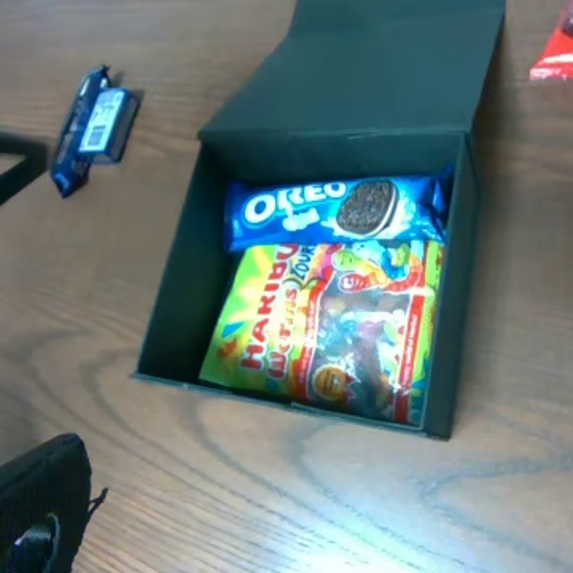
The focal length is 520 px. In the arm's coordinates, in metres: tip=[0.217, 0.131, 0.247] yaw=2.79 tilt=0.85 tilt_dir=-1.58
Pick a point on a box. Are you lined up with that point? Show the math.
Box: at (354, 105)
Where the gripper would land if lowered vertically: (481, 476)
Error right in the picture ≈ -0.056 m
Error up in the picture ≈ 0.244 m
Picture right, in the arm's axes = (cos(yaw), sin(yaw)) = (cos(2.79), sin(2.79)) = (-0.939, 0.344)
Picture up, in the arm's axes = (-sin(yaw), cos(yaw)) = (-0.344, -0.939)
Move = error right × picture right + error up × picture up = -0.056 × (-0.939, 0.344) + 0.244 × (-0.344, -0.939) = (-0.031, -0.248) m
Target = tip + move = (0.217, 0.131) + (-0.031, -0.248) = (0.186, -0.117) m
Distance to move = √((-0.031)² + (-0.248)²) = 0.250 m
Lined up (within 0.02 m)? 0.250 ≥ 0.02, so no
